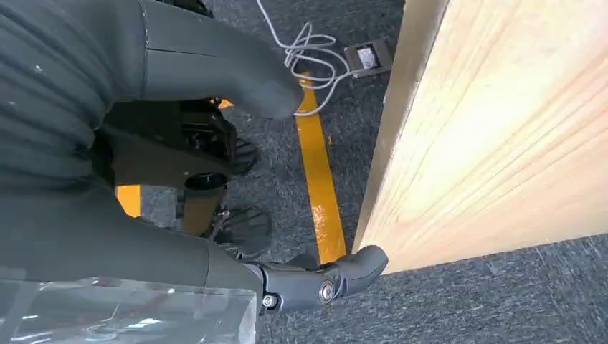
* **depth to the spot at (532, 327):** 0.584m.
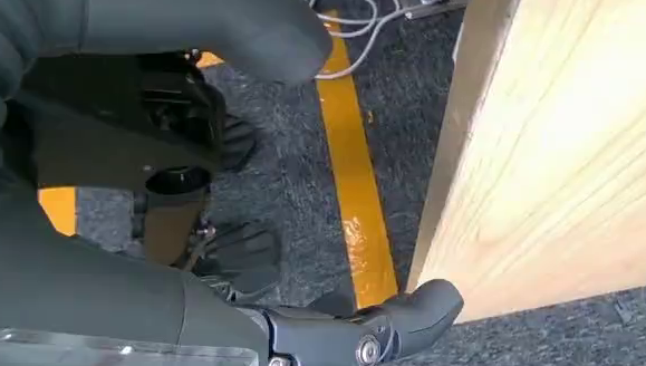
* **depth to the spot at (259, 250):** 0.676m.
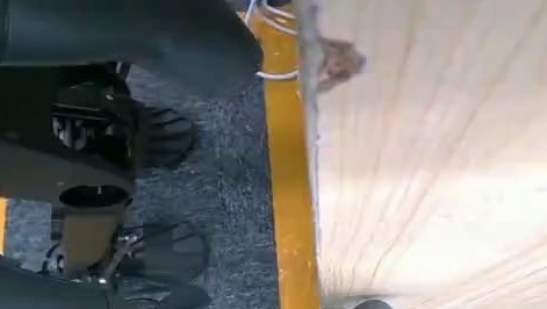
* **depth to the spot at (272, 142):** 0.730m.
